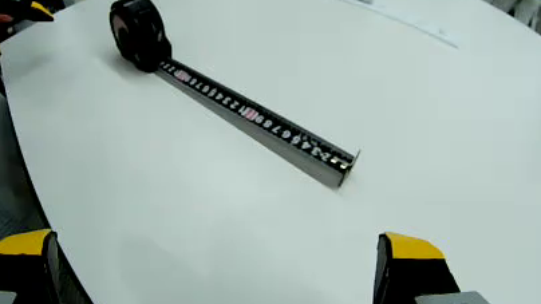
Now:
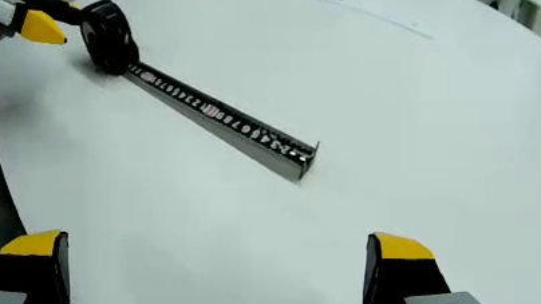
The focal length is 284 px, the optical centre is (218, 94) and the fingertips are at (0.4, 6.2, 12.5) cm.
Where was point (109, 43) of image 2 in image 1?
[139, 39]
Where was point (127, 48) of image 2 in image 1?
[160, 45]
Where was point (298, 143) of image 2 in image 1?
[339, 151]
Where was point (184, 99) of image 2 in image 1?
[221, 101]
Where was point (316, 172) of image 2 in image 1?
[354, 179]
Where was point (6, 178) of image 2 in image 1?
[28, 171]
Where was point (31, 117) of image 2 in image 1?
[56, 110]
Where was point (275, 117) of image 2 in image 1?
[313, 122]
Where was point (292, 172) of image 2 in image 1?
[332, 179]
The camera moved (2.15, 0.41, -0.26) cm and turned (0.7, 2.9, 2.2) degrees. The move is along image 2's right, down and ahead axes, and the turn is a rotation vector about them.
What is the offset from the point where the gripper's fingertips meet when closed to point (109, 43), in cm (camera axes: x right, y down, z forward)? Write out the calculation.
Same point in image 1: (139, 39)
Lens distortion: too large to triangulate
Depth by eye ≈ 31.9 cm
Right of the camera ≈ -13.0 cm
Down from the camera ≈ -6.1 cm
Offset = (right, down, depth) - fingertips = (-13.0, -6.1, 31.9) - (0.4, 6.2, 12.5) = (-13.4, -12.3, 19.4) cm
Between the fingers? no
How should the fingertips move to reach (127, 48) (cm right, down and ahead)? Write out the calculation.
Same point in image 1: (160, 45)
Lens distortion: too large to triangulate
Depth by eye ≈ 32.7 cm
Right of the camera ≈ -10.9 cm
Down from the camera ≈ -5.5 cm
Offset = (right, down, depth) - fingertips = (-10.9, -5.5, 32.7) - (0.4, 6.2, 12.5) = (-11.3, -11.7, 20.2) cm
Between the fingers? no
